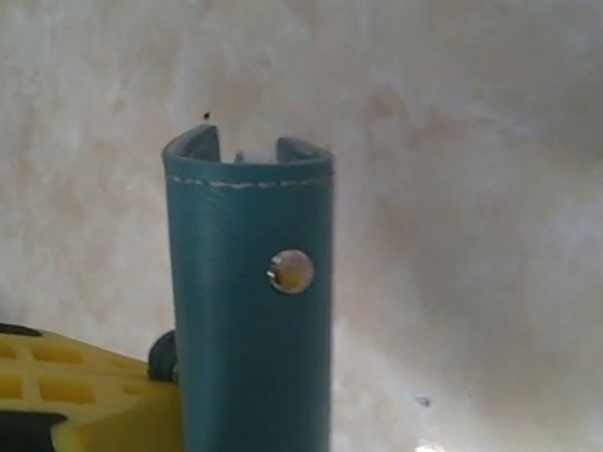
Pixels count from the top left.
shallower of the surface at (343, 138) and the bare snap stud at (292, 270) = The bare snap stud at (292, 270).
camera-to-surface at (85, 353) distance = 0.143 metres.
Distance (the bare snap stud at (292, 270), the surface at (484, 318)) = 0.136 metres.
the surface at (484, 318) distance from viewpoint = 0.214 metres.
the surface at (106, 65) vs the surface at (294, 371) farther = The surface at (106, 65).
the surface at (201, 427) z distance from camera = 0.104 metres.
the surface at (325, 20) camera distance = 0.272 metres.
